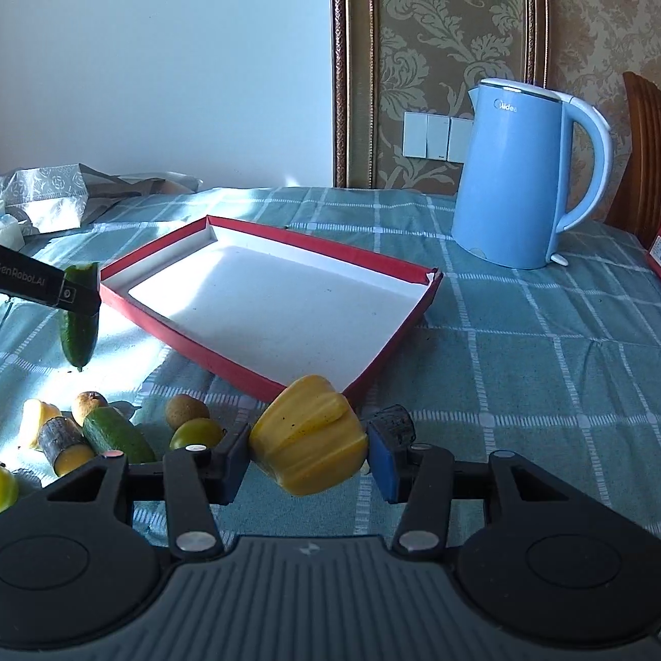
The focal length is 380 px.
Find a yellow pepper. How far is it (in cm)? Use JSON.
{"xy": [310, 441], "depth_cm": 12.6}
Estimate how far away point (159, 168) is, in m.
0.773
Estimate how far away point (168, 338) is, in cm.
31.0
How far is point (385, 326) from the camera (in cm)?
33.2
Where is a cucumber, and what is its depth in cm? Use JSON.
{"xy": [107, 430], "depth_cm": 21.9}
